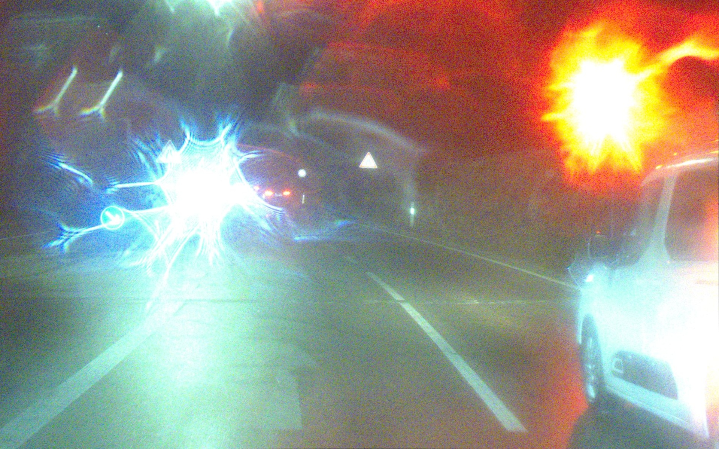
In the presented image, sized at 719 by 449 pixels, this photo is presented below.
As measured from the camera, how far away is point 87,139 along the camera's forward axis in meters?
32.9

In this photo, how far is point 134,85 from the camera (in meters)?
33.0

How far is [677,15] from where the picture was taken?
31108 millimetres

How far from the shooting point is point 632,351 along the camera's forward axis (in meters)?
8.14

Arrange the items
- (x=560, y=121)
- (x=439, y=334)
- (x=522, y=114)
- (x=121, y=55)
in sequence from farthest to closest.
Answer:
(x=522, y=114) > (x=560, y=121) > (x=121, y=55) > (x=439, y=334)

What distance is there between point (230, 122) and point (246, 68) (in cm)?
180

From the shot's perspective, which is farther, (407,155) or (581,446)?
(407,155)

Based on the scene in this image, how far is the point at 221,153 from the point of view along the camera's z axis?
41.2 metres

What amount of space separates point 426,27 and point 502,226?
119ft

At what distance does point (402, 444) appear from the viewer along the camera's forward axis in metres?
7.88

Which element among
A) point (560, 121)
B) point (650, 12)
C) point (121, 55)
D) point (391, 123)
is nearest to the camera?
point (650, 12)

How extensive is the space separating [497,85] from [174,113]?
16706 millimetres

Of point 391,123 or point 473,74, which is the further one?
point 391,123

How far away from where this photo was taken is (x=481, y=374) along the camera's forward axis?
1072 centimetres

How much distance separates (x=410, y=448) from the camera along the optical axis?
7796 mm

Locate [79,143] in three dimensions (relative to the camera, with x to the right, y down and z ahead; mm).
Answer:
(-7121, -1963, 32943)

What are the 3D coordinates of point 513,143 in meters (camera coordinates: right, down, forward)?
(6.25, -3.04, 51.11)

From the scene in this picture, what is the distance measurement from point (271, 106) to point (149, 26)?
4595mm

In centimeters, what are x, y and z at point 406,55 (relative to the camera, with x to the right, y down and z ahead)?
(229, -760, 5944)

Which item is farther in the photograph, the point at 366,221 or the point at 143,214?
the point at 366,221

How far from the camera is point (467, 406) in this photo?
370 inches

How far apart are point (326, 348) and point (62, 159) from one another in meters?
21.8

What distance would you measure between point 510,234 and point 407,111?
26.8 metres
